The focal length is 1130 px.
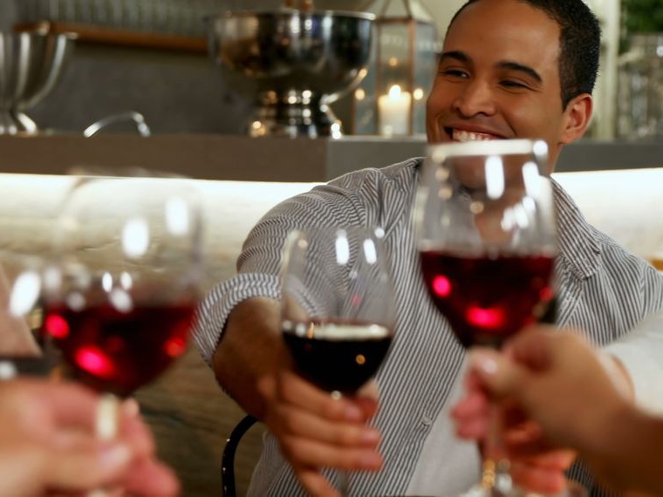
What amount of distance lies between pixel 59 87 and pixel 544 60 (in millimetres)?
3356

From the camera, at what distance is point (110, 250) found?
2.37ft

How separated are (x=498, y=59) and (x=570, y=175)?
1249 mm

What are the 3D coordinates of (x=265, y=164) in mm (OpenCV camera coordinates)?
(-129, -164, 2198)

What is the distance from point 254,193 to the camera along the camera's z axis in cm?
230

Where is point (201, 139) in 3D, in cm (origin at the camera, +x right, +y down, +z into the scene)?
(-27, -23, 233)

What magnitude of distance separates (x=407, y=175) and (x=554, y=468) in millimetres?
908

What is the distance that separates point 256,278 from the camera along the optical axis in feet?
4.04

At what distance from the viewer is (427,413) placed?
5.06ft

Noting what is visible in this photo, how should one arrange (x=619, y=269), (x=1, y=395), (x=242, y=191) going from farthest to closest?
1. (x=242, y=191)
2. (x=619, y=269)
3. (x=1, y=395)

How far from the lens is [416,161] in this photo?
1.77 m

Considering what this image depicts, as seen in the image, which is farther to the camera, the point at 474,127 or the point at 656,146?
the point at 656,146

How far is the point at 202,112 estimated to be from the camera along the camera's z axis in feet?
17.1

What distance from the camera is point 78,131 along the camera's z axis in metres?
4.85

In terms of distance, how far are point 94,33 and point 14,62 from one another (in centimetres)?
177

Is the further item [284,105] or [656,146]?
[656,146]

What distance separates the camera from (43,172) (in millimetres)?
2544

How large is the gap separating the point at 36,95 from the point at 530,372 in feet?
7.97

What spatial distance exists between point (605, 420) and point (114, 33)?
4.16m

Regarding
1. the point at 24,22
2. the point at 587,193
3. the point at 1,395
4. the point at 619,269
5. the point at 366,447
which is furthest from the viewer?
the point at 24,22

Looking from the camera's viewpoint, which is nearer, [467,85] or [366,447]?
[366,447]

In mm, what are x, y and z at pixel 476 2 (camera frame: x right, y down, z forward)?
(227, -385, 1769)

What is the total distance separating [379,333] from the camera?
0.86m
